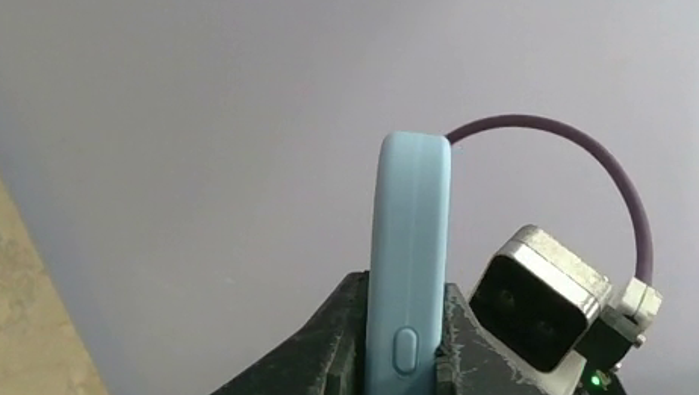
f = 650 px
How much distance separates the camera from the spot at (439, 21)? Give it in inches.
31.5 in
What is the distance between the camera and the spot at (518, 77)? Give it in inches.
31.5 in
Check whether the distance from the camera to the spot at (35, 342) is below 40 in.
yep
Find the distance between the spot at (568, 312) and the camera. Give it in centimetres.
22.1 cm
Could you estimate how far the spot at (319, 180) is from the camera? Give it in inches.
32.0 in
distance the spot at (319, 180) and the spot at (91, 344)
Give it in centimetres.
33.2 cm
